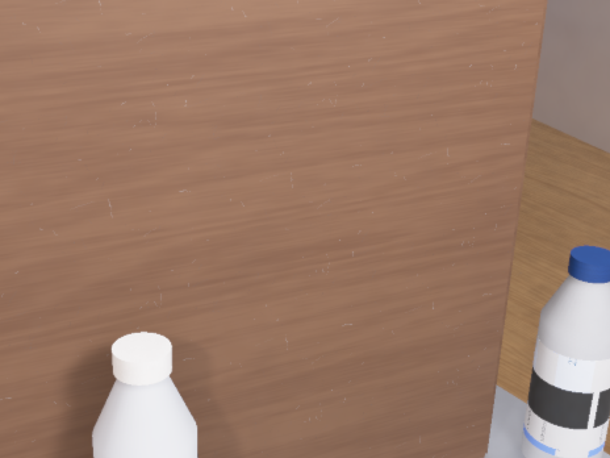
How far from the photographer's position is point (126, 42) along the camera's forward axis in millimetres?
477

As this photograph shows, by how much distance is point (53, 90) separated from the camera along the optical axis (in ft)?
1.540

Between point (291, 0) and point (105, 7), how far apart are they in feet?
0.316

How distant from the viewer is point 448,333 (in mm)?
647

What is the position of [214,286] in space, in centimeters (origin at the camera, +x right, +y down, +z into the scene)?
(-5.0, 3.2, 55.3)

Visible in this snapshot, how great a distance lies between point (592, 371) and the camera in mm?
660

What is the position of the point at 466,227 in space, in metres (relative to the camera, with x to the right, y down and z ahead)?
(0.099, -0.001, 0.619)

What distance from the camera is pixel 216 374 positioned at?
0.576 metres

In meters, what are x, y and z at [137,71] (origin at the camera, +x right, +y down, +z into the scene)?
(-0.082, -0.077, 0.485)

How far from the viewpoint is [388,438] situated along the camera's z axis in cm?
66.0

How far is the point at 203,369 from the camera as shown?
57.1 cm

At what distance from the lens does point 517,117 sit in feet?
1.980

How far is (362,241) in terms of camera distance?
0.587 meters

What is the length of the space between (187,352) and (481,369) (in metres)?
0.218
